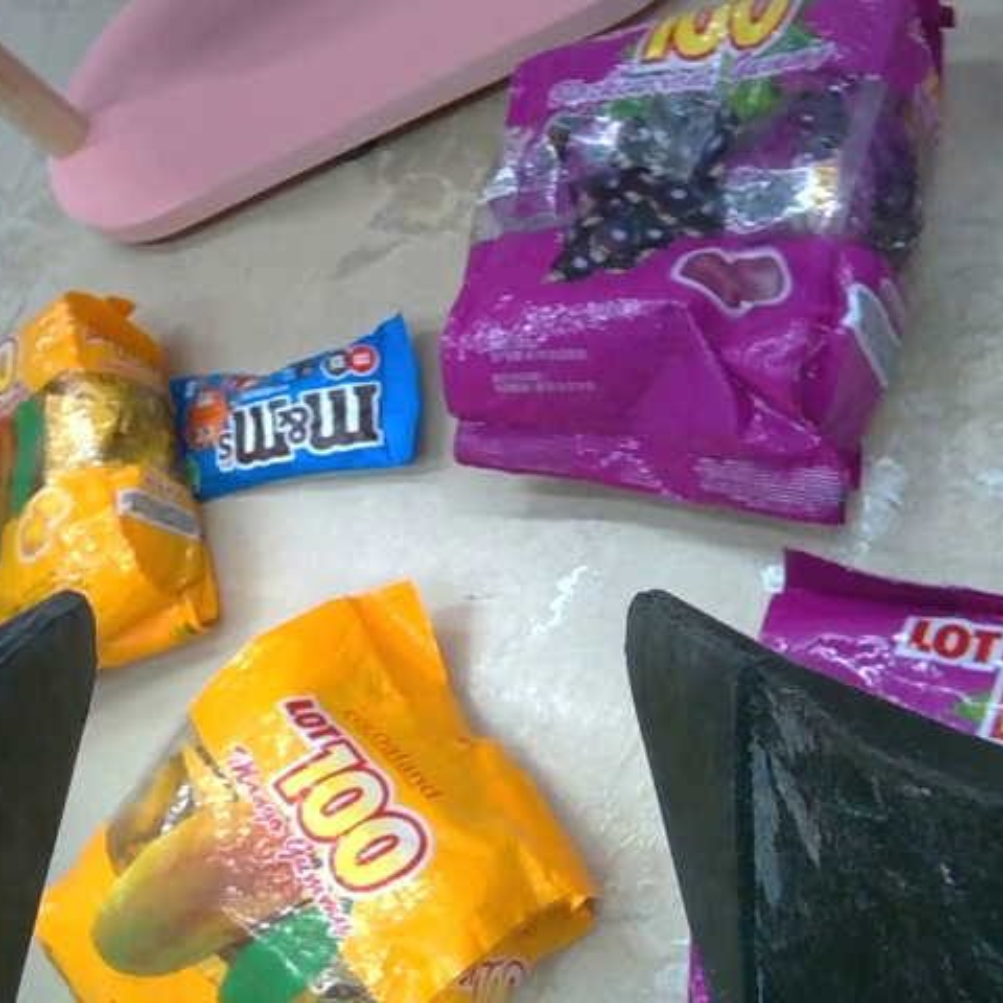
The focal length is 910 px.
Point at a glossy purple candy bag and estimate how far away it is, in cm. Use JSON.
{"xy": [669, 345], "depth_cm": 26.6}
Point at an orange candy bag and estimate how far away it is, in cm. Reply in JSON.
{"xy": [331, 857], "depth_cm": 25.5}
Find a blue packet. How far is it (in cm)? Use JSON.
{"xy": [324, 416], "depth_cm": 37.4}
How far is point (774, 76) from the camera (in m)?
0.27
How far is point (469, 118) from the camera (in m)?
0.41
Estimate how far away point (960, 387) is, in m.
0.28
